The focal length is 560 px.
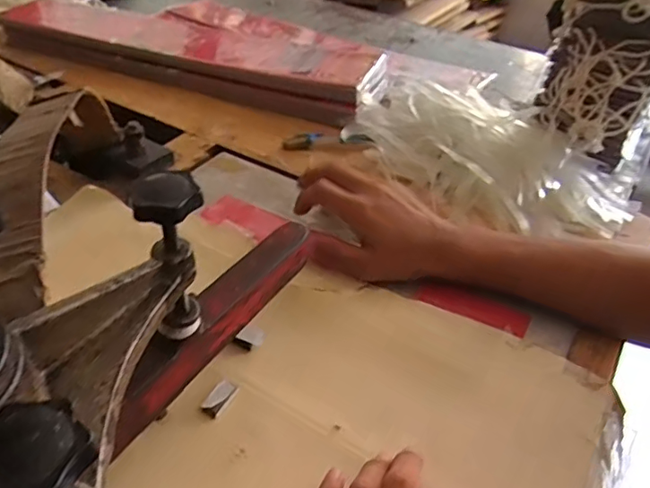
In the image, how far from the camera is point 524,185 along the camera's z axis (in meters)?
0.558

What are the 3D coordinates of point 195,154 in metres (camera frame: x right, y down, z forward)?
(-0.148, -0.101, 0.637)

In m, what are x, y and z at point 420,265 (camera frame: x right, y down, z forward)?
(0.078, 0.017, 0.461)

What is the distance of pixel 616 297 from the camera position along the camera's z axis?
0.440 meters

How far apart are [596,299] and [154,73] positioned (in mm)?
623

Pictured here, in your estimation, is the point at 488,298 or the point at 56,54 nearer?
the point at 488,298

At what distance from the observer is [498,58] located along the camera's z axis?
3.109 ft

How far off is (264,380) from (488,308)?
0.614ft

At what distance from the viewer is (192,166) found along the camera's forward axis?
620mm

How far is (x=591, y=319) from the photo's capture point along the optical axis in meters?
0.448

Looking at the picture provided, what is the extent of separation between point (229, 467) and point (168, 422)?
5.3cm

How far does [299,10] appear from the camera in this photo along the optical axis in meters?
1.122

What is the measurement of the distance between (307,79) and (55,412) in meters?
0.596

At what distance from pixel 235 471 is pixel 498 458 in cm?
16.4

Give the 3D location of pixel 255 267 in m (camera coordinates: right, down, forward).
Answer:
(-0.048, 0.016, 0.388)

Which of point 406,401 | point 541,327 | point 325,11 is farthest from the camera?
point 325,11

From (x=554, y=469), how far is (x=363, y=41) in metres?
0.828

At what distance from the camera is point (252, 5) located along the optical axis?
3.857 ft

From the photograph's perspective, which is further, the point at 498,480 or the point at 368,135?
the point at 368,135

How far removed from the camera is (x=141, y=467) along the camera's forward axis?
337mm

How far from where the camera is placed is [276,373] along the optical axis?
39.4 centimetres

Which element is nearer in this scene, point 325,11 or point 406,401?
point 406,401

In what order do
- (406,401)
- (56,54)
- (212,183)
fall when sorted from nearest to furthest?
1. (406,401)
2. (212,183)
3. (56,54)
